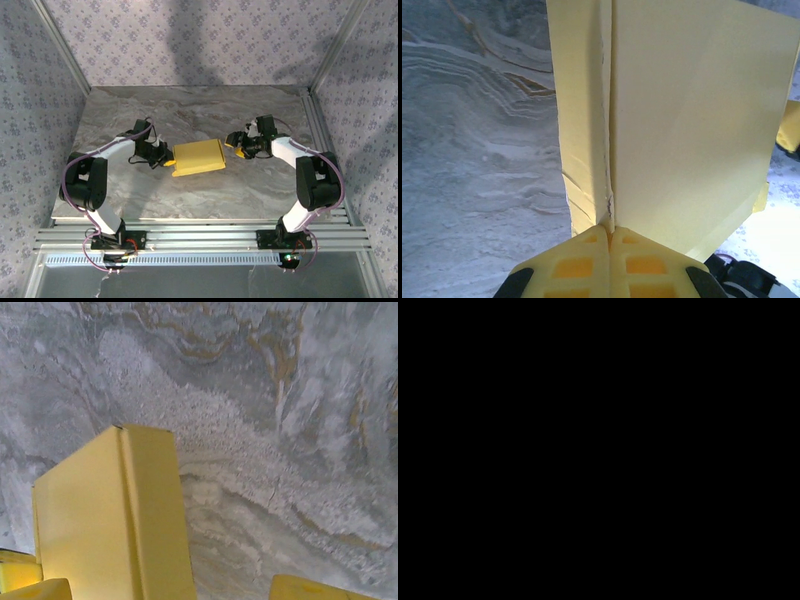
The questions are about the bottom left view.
Tool tip moves 3.7 centimeters along its heading. Still short of the paper box at pixel (107,547) afterwards? Return a boolean.
true
I need to center on the paper box at pixel (107,547). Shift left or right?
left
